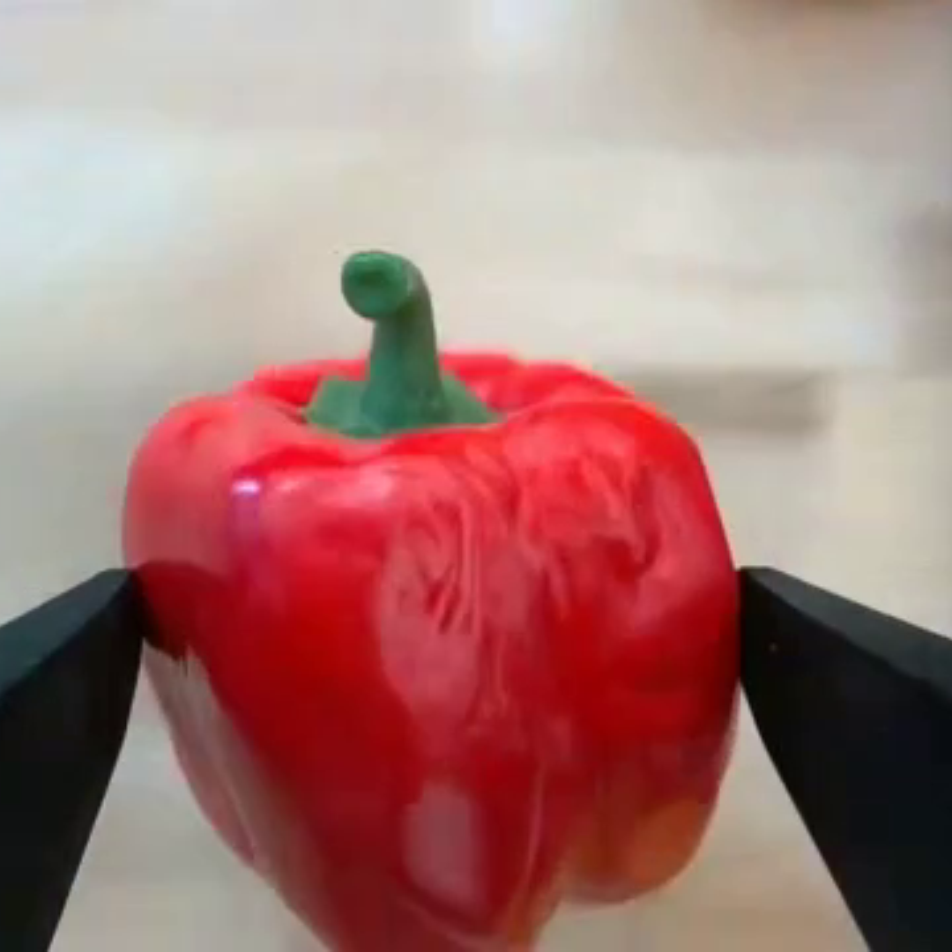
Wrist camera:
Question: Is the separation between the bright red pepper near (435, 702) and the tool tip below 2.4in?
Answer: Yes

